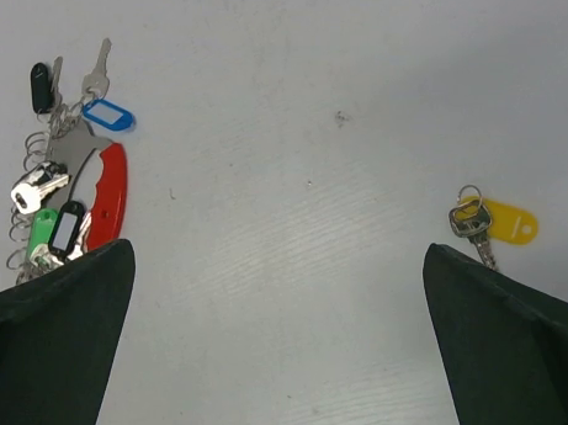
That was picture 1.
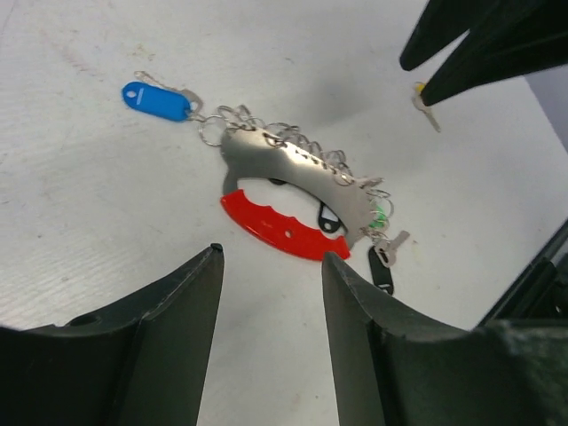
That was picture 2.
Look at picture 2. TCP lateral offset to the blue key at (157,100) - 9 cm to the left.
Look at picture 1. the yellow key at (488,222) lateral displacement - 13 cm to the right.
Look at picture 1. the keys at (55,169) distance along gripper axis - 20 cm.
